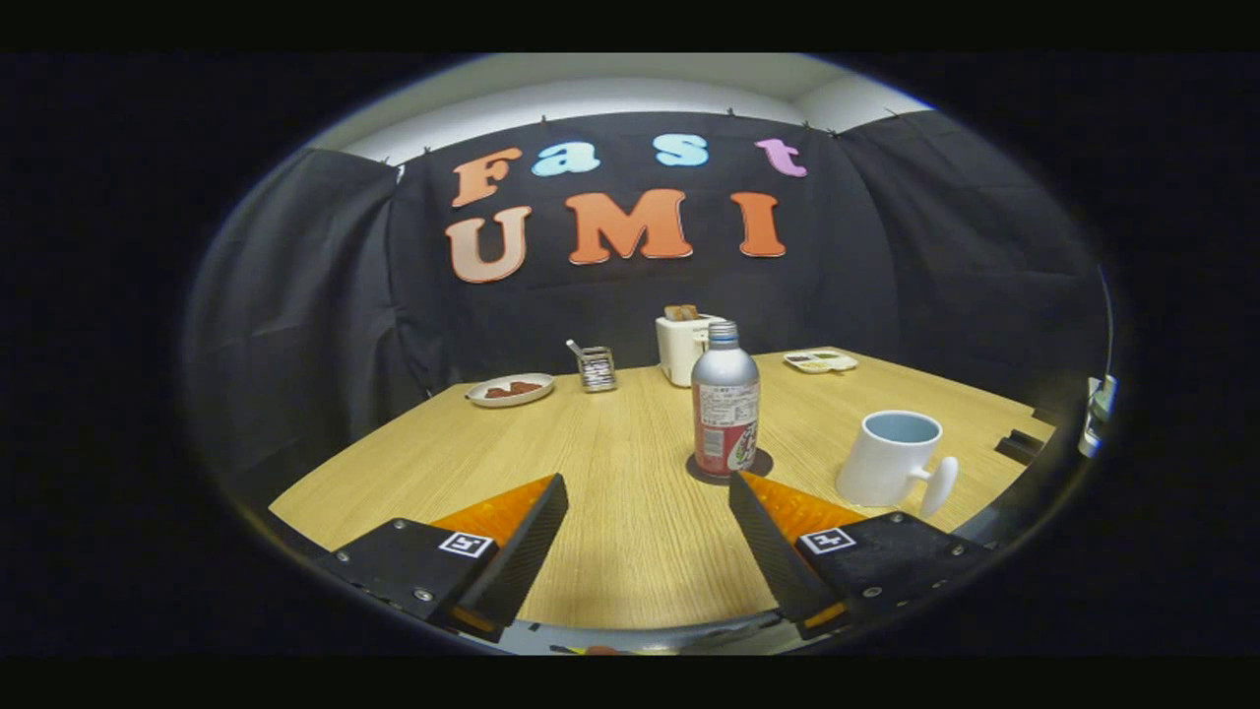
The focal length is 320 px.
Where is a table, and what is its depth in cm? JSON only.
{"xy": [610, 473], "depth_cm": 32.9}
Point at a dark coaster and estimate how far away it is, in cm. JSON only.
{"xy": [763, 465], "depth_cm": 29.7}
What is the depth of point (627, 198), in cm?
71.4
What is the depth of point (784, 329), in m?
0.773
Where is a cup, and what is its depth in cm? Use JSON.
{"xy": [891, 459], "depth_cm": 16.8}
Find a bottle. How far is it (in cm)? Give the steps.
Pixel: (725, 399)
Edges: (693, 398), (759, 398)
Apparent size = 759 - 693 = 66 px
Real size ≈ 5.9 cm
Depth = focal length × real size / apparent size = 320 × 5.9 / 66 = 28.6 cm
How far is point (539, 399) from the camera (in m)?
0.641
